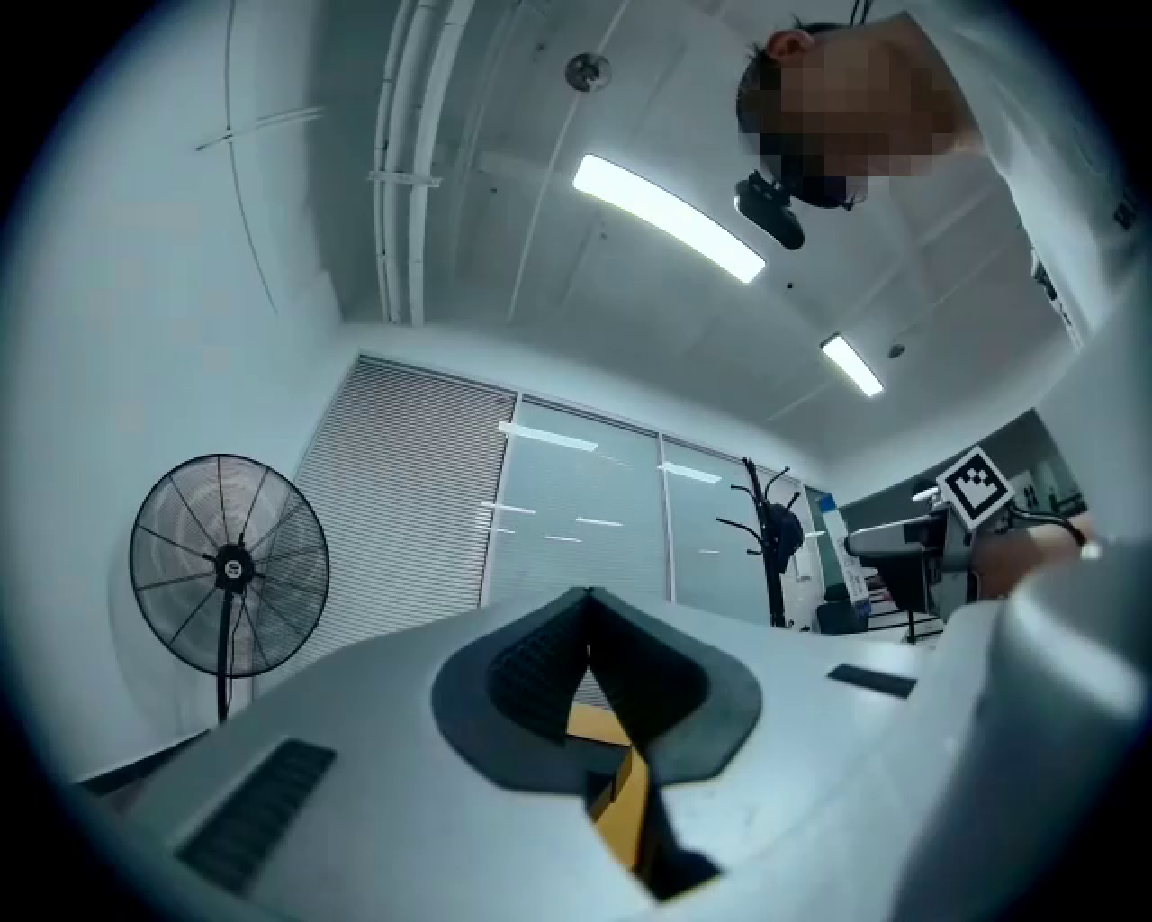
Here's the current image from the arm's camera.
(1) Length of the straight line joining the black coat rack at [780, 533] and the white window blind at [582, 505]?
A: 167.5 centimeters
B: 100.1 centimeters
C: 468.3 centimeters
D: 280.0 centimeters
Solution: B
